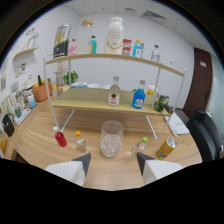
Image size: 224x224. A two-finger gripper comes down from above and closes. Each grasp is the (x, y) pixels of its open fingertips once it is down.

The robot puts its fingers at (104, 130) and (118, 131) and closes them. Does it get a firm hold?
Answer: No

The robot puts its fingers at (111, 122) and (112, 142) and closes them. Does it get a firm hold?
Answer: No

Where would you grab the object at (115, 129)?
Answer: [[98, 133], [125, 136]]

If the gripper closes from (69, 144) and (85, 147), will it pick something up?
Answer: No

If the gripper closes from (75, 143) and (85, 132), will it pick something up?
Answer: No

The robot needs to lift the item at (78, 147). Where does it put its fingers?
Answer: [[70, 141], [90, 137]]

